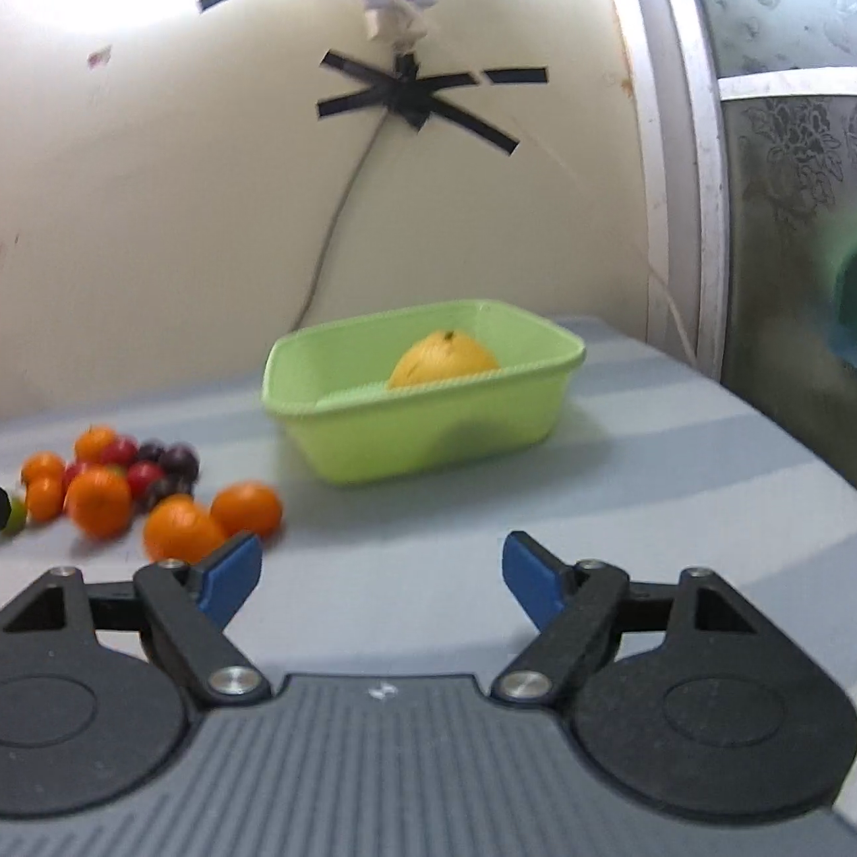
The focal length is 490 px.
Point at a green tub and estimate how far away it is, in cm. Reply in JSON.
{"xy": [425, 429], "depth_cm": 23.5}
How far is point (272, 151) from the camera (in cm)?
41.7
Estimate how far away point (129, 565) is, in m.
0.219
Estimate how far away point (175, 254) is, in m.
0.458
